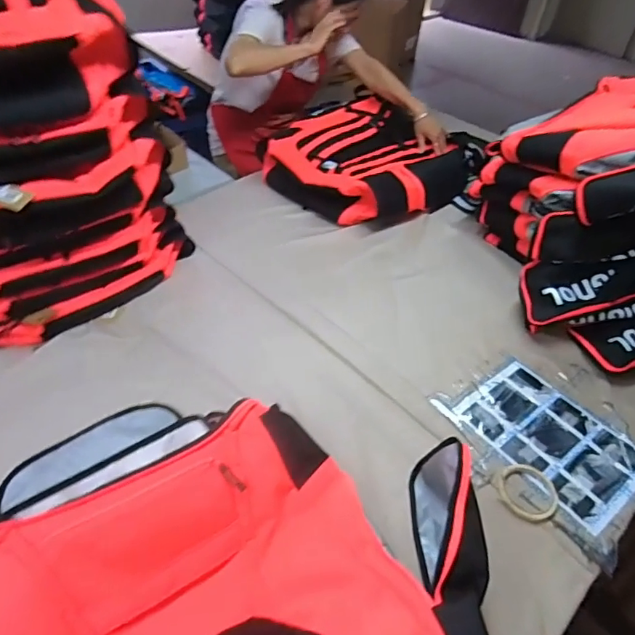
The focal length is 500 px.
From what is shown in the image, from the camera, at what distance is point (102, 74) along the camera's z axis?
805 mm

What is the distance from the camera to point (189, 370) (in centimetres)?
89.1

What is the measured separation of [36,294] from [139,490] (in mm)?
470

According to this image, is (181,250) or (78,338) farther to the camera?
(181,250)

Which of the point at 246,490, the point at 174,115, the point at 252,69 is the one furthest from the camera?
the point at 174,115

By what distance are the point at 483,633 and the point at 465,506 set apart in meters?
0.14

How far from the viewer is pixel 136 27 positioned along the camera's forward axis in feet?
7.42

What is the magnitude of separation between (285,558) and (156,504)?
181 mm

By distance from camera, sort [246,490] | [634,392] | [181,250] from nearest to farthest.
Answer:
[246,490] → [634,392] → [181,250]

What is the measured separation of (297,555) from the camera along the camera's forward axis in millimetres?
650

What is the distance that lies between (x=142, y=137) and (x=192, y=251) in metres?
0.30

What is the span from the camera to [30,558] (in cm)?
57.0

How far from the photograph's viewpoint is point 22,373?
90.2 centimetres

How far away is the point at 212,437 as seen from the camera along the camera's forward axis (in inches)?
27.59

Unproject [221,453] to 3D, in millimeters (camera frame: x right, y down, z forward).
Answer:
(-132, 187, 689)

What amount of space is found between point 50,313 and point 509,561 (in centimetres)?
88.1

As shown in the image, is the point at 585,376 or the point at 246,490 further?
the point at 585,376

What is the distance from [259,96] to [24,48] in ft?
2.93

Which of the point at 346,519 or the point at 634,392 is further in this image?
the point at 634,392

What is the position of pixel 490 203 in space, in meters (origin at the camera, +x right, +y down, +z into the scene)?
(0.417, -0.275, 1.205)

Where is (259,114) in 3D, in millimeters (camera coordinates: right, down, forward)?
(-179, -631, 1550)

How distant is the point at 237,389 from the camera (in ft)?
2.80

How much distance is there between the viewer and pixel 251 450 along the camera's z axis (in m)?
0.70
